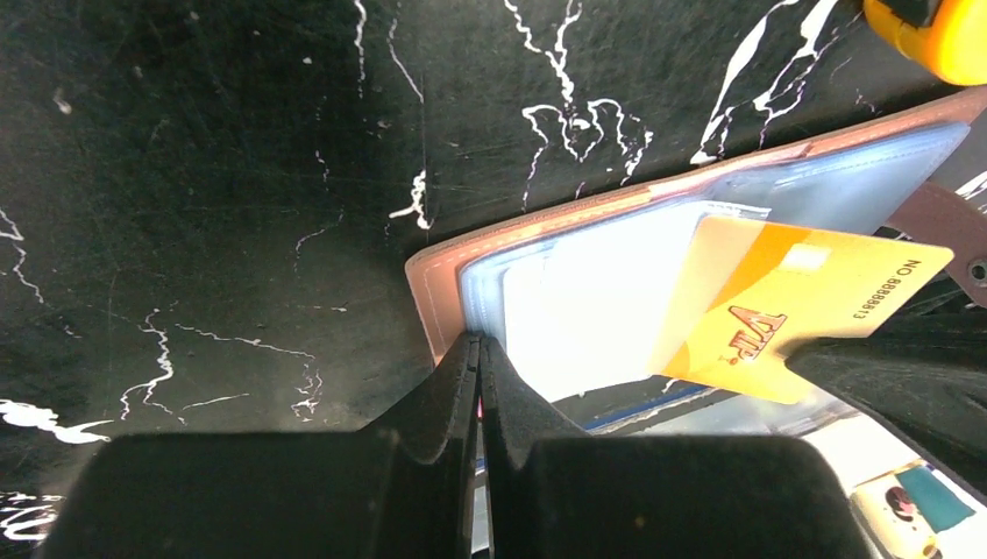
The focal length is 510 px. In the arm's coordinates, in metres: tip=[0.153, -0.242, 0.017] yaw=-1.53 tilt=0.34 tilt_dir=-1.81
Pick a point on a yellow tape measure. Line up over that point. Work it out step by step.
Yellow tape measure: at (937, 35)
Going straight down, the gripper lands at: (472, 332)
Error right in the picture: about 0.075 m
Error up in the picture: about 0.090 m
Picture right, in the arm's axes = (cos(yaw), sin(yaw)) = (cos(-1.53), sin(-1.53)) = (0.041, -0.999)
Picture up, in the arm's axes = (-sin(yaw), cos(yaw)) = (0.999, 0.041)
Move = error right * picture right + error up * picture up = 0.075 * (0.041, -0.999) + 0.090 * (0.999, 0.041) = (0.093, -0.071) m
New position = tip + move = (0.153, -0.242) + (0.093, -0.071) = (0.246, -0.313) m
Length of the move = sqrt(0.093^2 + (-0.071)^2) = 0.117 m
Lined up already (within 0.02 m)? 0.117 >= 0.02, so no
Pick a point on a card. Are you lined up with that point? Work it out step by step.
Card: at (817, 284)
Going straight down, the gripper lands at: (472, 332)
Error right in the picture: about 0.084 m
Error up in the picture: about 0.028 m
Picture right, in the arm's axes = (cos(yaw), sin(yaw)) = (cos(-1.53), sin(-1.53)) = (0.041, -0.999)
Picture up, in the arm's axes = (-sin(yaw), cos(yaw)) = (0.999, 0.041)
Move = error right * picture right + error up * picture up = 0.084 * (0.041, -0.999) + 0.028 * (0.999, 0.041) = (0.031, -0.083) m
New position = tip + move = (0.153, -0.242) + (0.031, -0.083) = (0.184, -0.325) m
Length of the move = sqrt(0.031^2 + (-0.083)^2) = 0.089 m
Lined up (within 0.02 m)? 0.089 >= 0.02, so no
